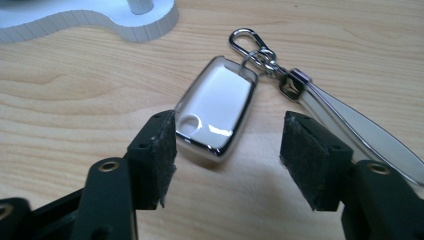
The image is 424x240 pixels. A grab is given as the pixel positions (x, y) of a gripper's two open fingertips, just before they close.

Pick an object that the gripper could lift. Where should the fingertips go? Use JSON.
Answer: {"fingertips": [[176, 91], [265, 127]]}

